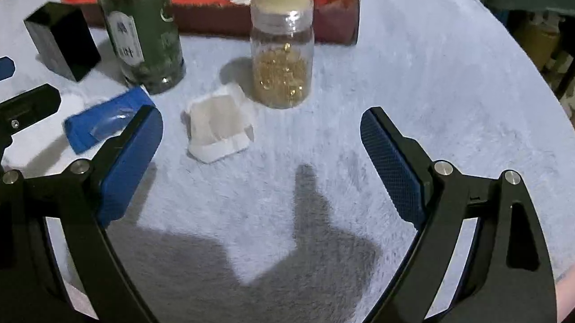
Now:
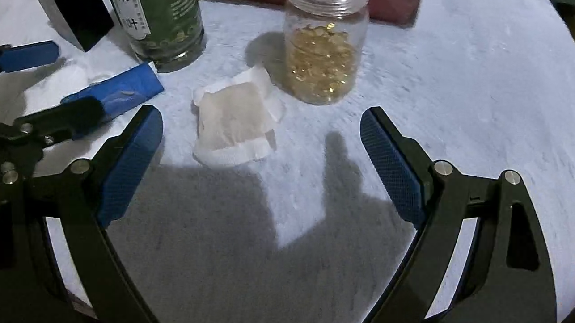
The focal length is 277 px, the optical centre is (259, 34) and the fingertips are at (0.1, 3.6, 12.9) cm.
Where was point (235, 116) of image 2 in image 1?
[219, 119]
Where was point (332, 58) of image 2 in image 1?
[290, 70]
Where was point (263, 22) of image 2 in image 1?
[232, 50]
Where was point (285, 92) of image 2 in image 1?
[255, 101]
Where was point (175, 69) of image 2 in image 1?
[163, 91]
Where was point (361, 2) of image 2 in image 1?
[307, 22]
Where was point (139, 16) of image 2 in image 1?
[135, 45]
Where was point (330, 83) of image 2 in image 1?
[290, 90]
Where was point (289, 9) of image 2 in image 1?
[253, 36]
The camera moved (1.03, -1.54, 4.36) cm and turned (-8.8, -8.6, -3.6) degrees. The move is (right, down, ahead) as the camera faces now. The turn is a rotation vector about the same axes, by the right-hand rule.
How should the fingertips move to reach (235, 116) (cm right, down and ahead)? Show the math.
Match in image 1: (219, 119)
Lens distortion: small
With the camera's turn undone = (219, 119) rotated by (8.8, 8.6, 3.6) degrees = (258, 72)
Shift in y = 72 - 116 = -44 px
Pixels from centre = 72 - 34 = 38 px
Depth = (focal length × move down - pixels from centre × move ahead) / shift = (277 × (-1.54) - 38 × 4.36) / (-44) = (-426.58 - 165.68) / (-44) = -592.26 / (-44) = 13.5 cm
Right of the camera = (x - centre x) × depth / focal length = (235 - 259) × 13.5 / 277 = -1.2 cm
Down from the camera = (y - centre y) × depth / focal length = (116 - 34) × 13.5 / 277 = 4.0 cm
Offset = (right, down, depth) - fingertips = (-1.2, 4.0, 13.5) - (0.1, 3.6, 12.9) = (-1.3, 0.4, 0.6) cm
Between the fingers? yes
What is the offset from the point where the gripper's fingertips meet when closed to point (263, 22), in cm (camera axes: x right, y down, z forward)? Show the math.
Match in image 1: (232, 50)
Lens distortion: small
With the camera's turn undone = (232, 50) rotated by (8.8, 8.6, 3.6) degrees = (274, 7)
Shift in y = 7 - 22 = -15 px
Pixels from centre = 7 - 34 = -27 px
Depth = (focal length × move down - pixels from centre × move ahead) / shift = (277 × (-1.54) - (-27) × 4.36) / (-15) = (-426.58 - (-117.72)) / (-15) = -308.86 / (-15) = 20.6 cm
Right of the camera = (x - centre x) × depth / focal length = (263 - 259) × 20.6 / 277 = 0.3 cm
Down from the camera = (y - centre y) × depth / focal length = (22 - 34) × 20.6 / 277 = -0.9 cm
Offset = (right, down, depth) - fingertips = (0.3, -0.9, 20.6) - (0.1, 3.6, 12.9) = (0.2, -4.5, 7.7) cm
Between the fingers? no
